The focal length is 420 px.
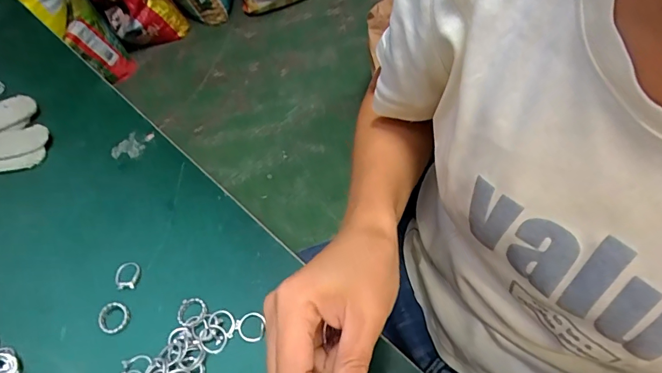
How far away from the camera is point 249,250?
1.221 ft

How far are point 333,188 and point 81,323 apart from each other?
36.12 inches

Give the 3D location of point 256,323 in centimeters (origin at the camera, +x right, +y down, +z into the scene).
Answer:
(-5.9, 10.8, 33.6)

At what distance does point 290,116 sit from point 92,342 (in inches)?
46.06

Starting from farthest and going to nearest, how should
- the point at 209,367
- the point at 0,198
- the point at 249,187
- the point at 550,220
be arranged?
the point at 249,187
the point at 0,198
the point at 209,367
the point at 550,220

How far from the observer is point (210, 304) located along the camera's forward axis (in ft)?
1.13

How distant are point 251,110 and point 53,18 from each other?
663 mm

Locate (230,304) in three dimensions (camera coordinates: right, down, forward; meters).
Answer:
(-0.082, 0.096, 0.346)

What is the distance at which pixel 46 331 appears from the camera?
351 mm

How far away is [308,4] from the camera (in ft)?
5.71

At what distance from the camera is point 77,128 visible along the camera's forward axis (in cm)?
46.8

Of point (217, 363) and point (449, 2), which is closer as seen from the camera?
point (449, 2)

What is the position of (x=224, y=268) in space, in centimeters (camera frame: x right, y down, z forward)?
(-9.2, 7.0, 36.6)

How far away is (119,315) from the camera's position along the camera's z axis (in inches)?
13.76

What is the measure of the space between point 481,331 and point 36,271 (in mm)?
402

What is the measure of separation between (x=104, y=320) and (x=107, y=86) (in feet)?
0.90

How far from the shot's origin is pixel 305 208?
1199 mm

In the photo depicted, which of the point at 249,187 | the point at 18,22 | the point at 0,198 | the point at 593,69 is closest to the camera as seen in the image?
the point at 593,69

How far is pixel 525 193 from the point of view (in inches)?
9.37

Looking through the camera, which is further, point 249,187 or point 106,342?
point 249,187

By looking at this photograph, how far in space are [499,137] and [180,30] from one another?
5.799 ft

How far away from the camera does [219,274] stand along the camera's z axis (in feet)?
1.19

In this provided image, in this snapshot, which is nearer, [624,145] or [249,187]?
[624,145]
